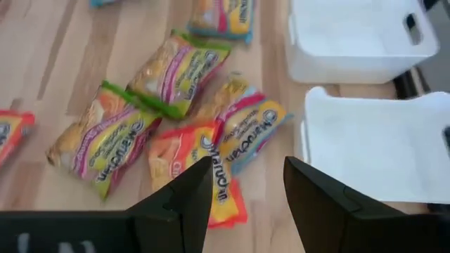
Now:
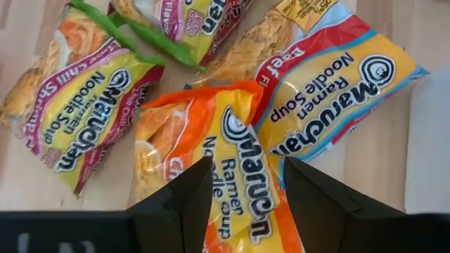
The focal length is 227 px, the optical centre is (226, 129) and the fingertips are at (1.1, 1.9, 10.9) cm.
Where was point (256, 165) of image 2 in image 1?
[218, 161]
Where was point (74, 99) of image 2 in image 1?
[109, 138]
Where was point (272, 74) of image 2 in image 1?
[222, 119]
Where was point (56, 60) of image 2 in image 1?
[95, 117]
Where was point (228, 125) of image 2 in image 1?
[203, 142]
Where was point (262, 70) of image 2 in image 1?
[217, 117]
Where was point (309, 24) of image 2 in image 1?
[238, 96]
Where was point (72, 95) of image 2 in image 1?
[108, 136]
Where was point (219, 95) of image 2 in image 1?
[196, 130]
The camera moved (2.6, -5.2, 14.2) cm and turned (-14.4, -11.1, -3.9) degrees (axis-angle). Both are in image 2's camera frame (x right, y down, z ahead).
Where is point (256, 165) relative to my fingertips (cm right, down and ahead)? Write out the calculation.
In image 1: (218, 161)
Lens distortion: small
With the camera's turn undone = (218, 161) rotated by (14.4, 11.1, 3.9) degrees = (262, 104)
Disparity in y = 104 − 165 = -61 px
Pixels from centre = 104 − 129 = -25 px
Depth = (focal length × move down − pixels from centre × move ahead) / disparity = (227 × (-5.2) − (-25) × 14.2) / (-61) = (-1180.4 − (-355)) / (-61) = -825.4 / (-61) = 13.5 cm
Right of the camera = (x − centre x) × depth / focal length = (256 − 226) × 13.5 / 227 = 1.8 cm
Down from the camera = (y − centre y) × depth / focal length = (165 − 129) × 13.5 / 227 = 2.1 cm
Offset = (right, down, depth) − fingertips = (1.8, 2.1, 13.5) − (1.1, 1.9, 10.9) = (0.7, 0.2, 2.6) cm
Between the fingers? no
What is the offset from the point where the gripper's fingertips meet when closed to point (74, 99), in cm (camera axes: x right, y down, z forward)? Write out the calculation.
In image 1: (109, 138)
Lens distortion: small
With the camera's turn undone = (109, 138) rotated by (14.4, 11.1, 3.9) degrees = (160, 75)
Disparity in x = 160 − 74 = 86 px
Pixels from centre = 160 − 226 = -66 px
Depth = (focal length × move right − pixels from centre × move ahead) / disparity = (227 × 2.6 − (-66) × 14.2) / 86 = (590.2 − (-937.2)) / 86 = 1527.4 / 86 = 17.8 cm
Right of the camera ≈ -12.1 cm
Down from the camera ≈ -2.4 cm
Offset = (right, down, depth) − fingertips = (-12.1, -2.4, 17.8) − (1.1, 1.9, 10.9) = (-13.2, -4.3, 6.9) cm
Between the fingers? no
